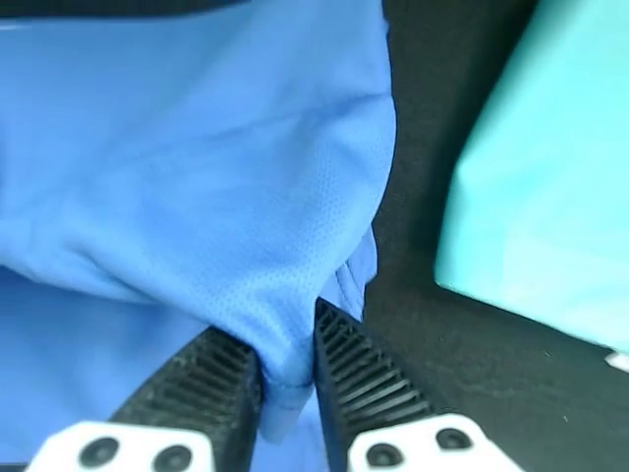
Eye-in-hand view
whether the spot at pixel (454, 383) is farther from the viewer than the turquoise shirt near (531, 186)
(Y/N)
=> Y
